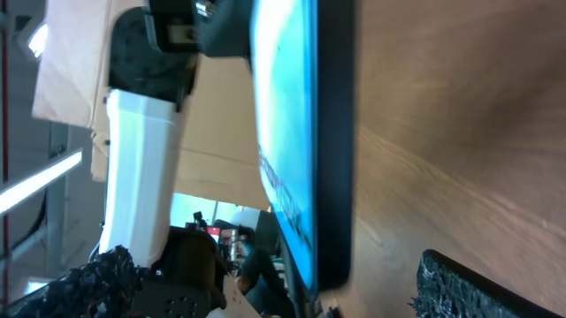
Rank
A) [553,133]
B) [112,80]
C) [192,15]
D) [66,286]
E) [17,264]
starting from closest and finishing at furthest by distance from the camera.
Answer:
1. [66,286]
2. [192,15]
3. [112,80]
4. [553,133]
5. [17,264]

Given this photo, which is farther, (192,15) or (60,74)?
(60,74)

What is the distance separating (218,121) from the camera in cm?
91.5

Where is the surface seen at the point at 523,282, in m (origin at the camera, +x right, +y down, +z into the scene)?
(0.232, 0.119, 0.272)

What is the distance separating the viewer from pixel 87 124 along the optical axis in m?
0.867

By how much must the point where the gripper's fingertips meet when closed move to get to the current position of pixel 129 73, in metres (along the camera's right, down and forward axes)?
(-0.116, -0.099, 0.124)

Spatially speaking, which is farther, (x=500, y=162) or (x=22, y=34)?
(x=22, y=34)

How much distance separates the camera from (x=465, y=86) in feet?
1.276

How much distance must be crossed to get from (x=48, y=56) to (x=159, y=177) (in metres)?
0.848

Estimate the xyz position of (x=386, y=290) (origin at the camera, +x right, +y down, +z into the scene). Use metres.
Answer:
(0.172, 0.216, 0.465)

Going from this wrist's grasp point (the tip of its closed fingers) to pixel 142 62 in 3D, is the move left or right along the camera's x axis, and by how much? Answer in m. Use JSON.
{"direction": "left", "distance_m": 0.104}

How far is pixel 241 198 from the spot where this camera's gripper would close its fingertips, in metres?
0.890

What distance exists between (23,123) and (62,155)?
597 mm

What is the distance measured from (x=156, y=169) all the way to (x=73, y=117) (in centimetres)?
80.3

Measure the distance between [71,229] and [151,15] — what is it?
5653mm

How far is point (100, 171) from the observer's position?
90.5 centimetres

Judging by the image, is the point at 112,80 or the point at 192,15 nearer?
the point at 192,15

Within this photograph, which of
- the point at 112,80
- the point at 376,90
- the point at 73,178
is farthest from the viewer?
the point at 73,178

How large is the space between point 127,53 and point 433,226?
411mm

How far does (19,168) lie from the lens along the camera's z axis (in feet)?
12.834

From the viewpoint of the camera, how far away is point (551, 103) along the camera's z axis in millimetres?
279

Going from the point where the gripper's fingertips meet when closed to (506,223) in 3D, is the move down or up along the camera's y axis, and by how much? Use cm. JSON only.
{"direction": "down", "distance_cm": 3.4}

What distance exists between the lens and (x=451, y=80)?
41.7 cm

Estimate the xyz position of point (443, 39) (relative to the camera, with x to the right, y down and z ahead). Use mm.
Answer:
(258, -187, 450)

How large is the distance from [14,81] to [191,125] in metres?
4.225

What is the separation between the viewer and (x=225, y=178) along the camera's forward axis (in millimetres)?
954

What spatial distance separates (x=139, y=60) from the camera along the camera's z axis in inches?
8.47
